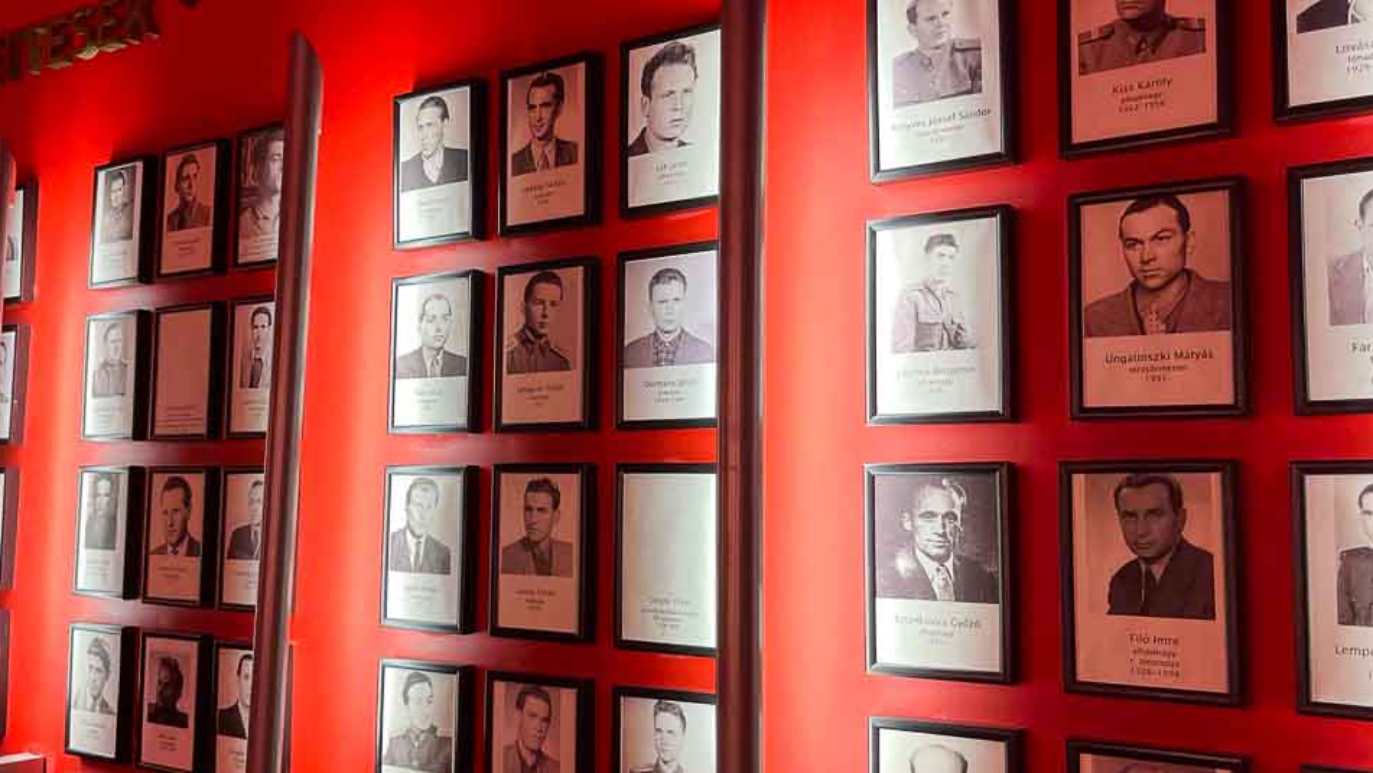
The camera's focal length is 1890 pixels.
[request] Of the two, point (783, 259) and point (249, 80), which one is farther back?
[reply] point (249, 80)
[request] Let me check the distance from the black and white portrait near (1152, 580) to point (783, 259). Give it in metres. Leave out the unit.
[reply] 0.66
[request] distance from point (452, 41) to point (1217, 317) (metres)? Leave out the unit.
[reply] 1.32
[request] Which is nearer to us in this shot, point (452, 41) or point (1217, 317)?
[reply] point (1217, 317)
